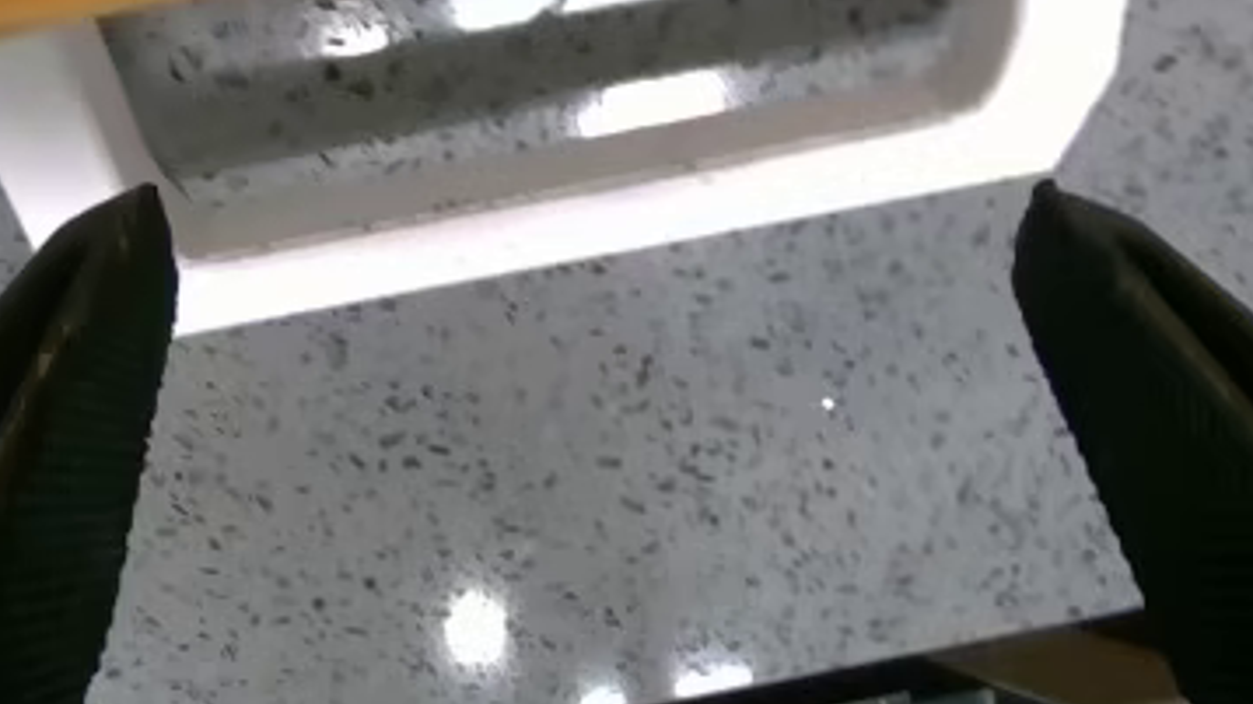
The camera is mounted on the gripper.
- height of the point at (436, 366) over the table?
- 0.0 cm
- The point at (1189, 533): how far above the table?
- 11.0 cm
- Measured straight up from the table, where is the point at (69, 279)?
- 7.8 cm
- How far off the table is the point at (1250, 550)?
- 11.6 cm
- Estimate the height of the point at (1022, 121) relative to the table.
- 3.5 cm
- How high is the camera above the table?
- 17.0 cm
